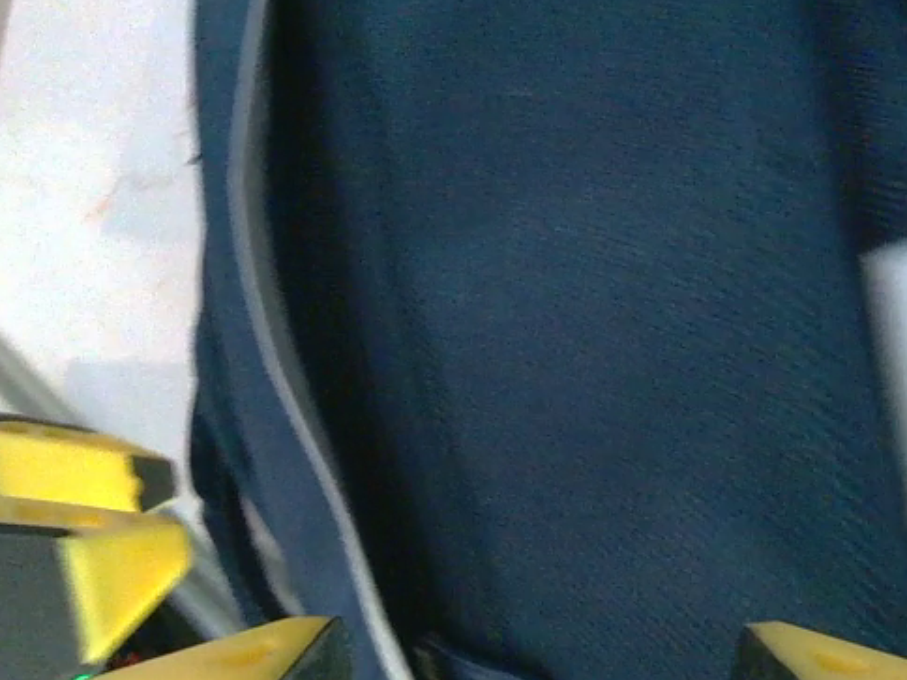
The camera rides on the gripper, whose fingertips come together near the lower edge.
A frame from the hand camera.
What move in the plane at right angles to the fingers makes the tool tip face the backpack at (589, 313) head-on?
1. 10 mm right; 23 mm up
2. 10 mm right; 23 mm down
Answer:
1. 10 mm right; 23 mm up
How far is the backpack at (589, 313) from me, looking through this camera?
1. 140 mm
2. 207 mm
3. 307 mm
Answer:
1. 140 mm
